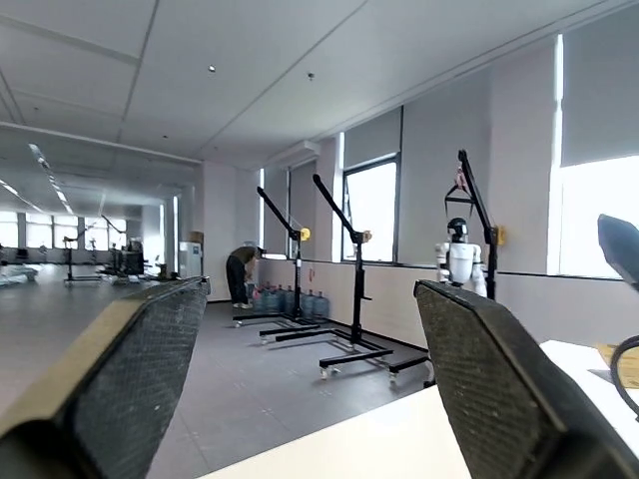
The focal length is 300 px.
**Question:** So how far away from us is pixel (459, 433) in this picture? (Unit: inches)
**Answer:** Approximately 2.9in.

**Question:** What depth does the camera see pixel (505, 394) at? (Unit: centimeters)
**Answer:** Roughly 5.7cm.

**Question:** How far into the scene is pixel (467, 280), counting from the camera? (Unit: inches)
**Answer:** Close to 77.2in.

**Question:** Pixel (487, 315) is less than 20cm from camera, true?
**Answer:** yes

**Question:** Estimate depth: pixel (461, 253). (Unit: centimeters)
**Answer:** Roughly 191.5cm from the viewpoint.

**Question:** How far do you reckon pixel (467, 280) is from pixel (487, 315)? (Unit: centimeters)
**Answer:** approx 211.0cm

